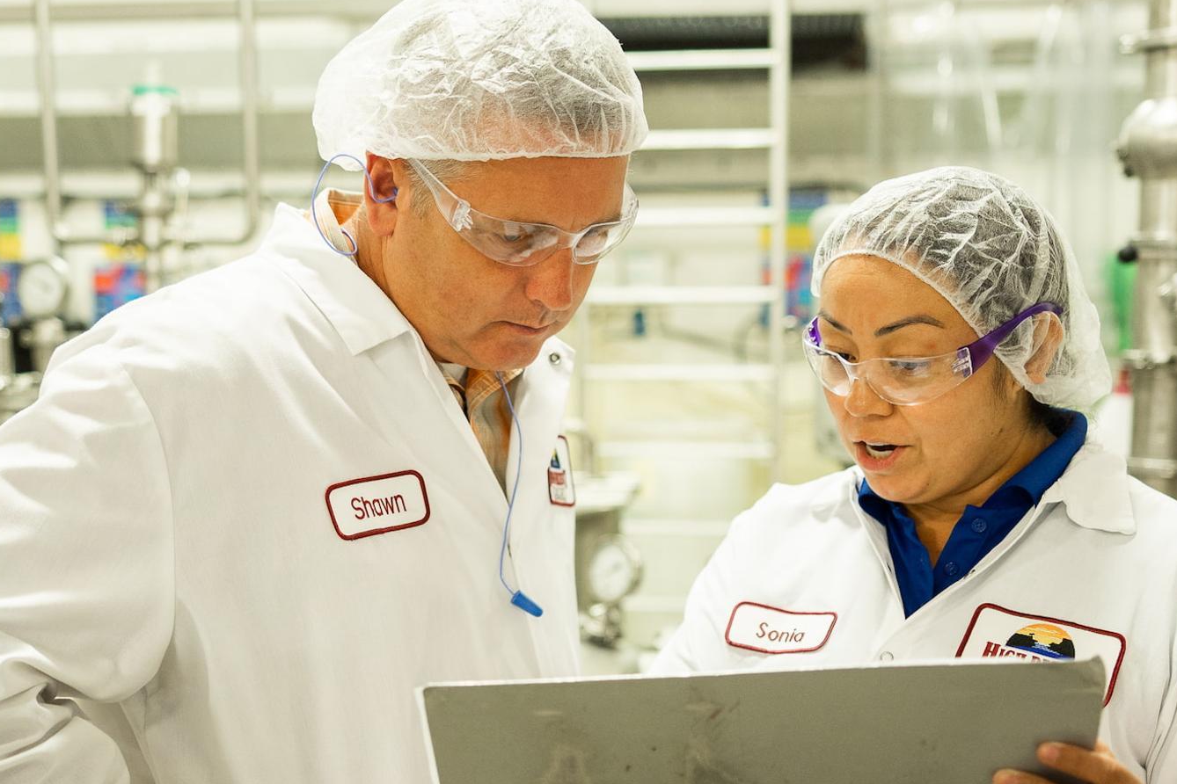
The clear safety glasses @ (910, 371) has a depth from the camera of 59 in.
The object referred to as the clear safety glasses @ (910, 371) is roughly 7 in long.
